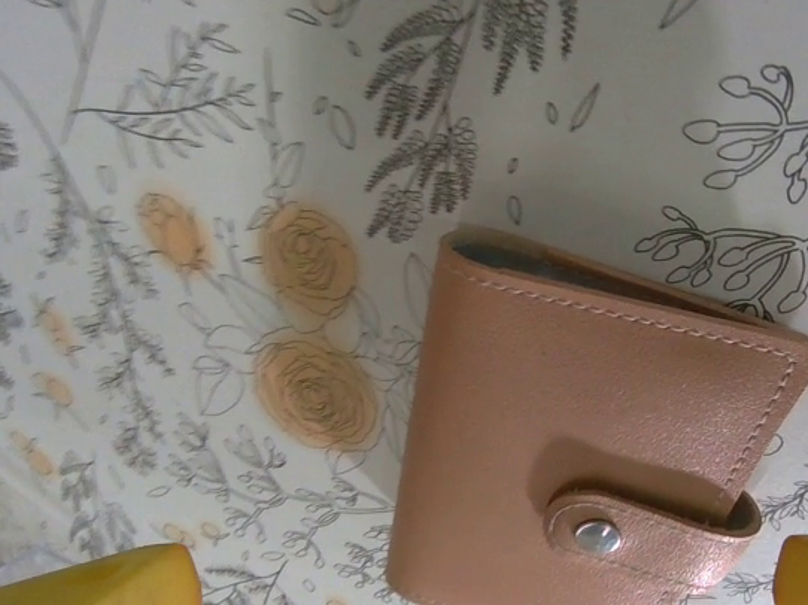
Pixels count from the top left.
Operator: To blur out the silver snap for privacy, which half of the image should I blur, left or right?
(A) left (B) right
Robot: B
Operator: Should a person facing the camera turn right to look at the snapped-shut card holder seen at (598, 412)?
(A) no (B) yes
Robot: A
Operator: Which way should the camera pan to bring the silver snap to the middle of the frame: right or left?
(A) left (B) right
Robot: B
